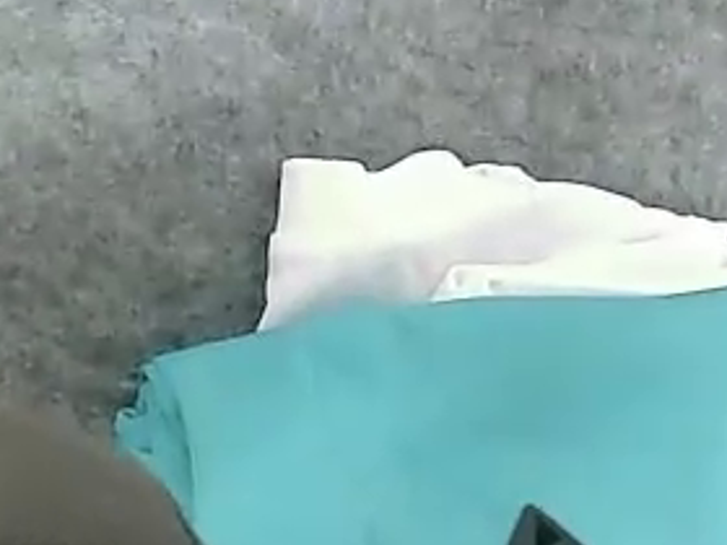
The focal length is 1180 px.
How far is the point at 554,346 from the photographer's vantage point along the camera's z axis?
288mm

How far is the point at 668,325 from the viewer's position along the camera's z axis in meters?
0.293

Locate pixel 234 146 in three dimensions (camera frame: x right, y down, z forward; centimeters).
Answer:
(-3.2, -3.2, 29.5)

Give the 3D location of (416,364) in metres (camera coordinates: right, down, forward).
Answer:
(0.012, 0.022, 0.280)

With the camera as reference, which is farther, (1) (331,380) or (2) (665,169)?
(2) (665,169)

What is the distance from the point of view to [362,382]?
10.74 inches

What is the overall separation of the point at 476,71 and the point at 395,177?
0.127ft

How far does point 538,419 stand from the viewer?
28.2cm

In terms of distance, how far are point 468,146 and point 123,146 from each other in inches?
3.55

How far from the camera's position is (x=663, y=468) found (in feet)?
0.934

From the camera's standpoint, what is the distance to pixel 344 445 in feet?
0.872

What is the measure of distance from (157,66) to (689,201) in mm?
148

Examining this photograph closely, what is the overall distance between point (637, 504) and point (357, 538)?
67 millimetres

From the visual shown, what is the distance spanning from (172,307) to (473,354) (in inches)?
2.89

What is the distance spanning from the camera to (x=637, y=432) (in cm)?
28.5

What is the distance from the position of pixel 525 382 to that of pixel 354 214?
0.058 meters

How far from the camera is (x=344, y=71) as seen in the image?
30.6 centimetres

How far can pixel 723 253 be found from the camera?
1.076 feet

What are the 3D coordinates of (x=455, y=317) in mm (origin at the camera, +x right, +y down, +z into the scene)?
(22, 11, 287)
